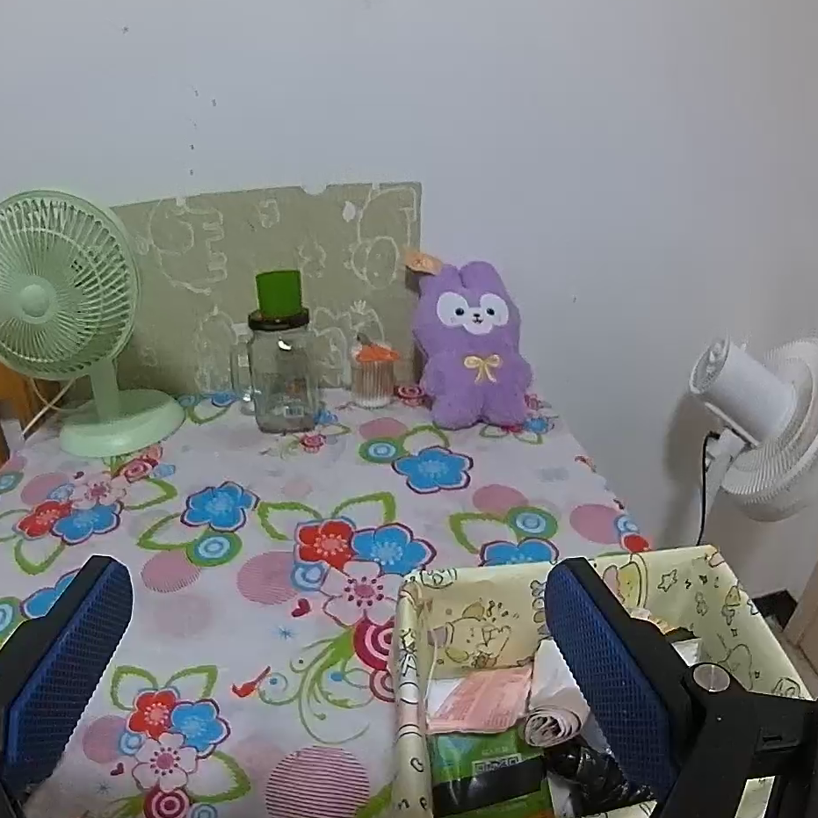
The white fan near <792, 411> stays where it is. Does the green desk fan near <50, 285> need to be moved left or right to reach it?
Right.
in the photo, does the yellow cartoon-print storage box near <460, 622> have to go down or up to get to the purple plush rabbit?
Up.
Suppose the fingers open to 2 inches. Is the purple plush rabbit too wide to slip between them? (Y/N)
Y.
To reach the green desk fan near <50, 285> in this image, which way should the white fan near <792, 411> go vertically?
Up.
